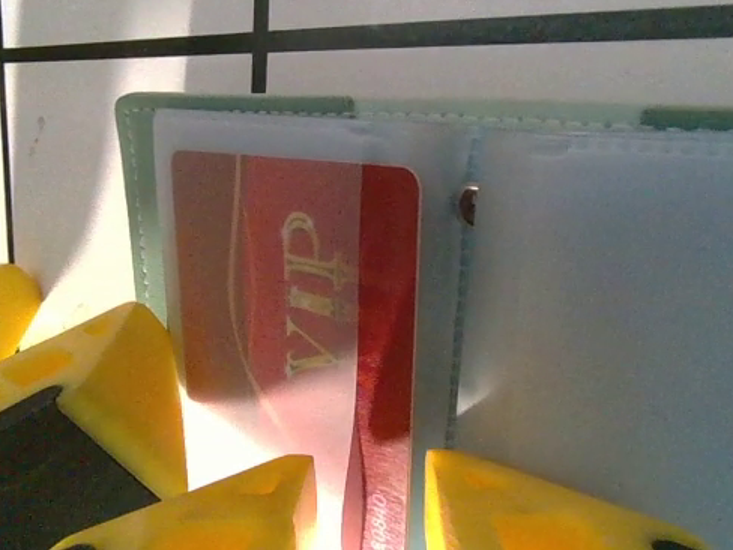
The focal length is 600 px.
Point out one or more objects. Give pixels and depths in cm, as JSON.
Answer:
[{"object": "red card", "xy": [281, 305], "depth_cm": 10.3}, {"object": "card holder", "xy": [625, 347], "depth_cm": 7.7}]

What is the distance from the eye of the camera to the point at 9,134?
0.554ft

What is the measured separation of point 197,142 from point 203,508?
0.208ft

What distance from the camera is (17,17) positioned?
15.8 centimetres

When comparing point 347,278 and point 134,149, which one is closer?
point 347,278

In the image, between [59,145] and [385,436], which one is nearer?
[385,436]

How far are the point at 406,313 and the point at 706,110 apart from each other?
1.93 inches

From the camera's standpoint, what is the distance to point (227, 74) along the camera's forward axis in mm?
120

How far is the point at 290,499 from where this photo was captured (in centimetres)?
7.4

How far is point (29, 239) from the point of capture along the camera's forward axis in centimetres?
17.1

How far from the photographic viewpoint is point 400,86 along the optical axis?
10.0cm

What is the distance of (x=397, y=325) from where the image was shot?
0.092 m

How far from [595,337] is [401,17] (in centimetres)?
6.0

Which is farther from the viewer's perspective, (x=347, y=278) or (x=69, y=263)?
(x=69, y=263)

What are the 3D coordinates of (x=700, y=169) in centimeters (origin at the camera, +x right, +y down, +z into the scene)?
(4.0, -1.3, 7.1)

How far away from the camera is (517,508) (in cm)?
7.2

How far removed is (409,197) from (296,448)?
0.052 m

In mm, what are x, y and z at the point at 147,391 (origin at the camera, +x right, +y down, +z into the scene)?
(-40, 21, 108)
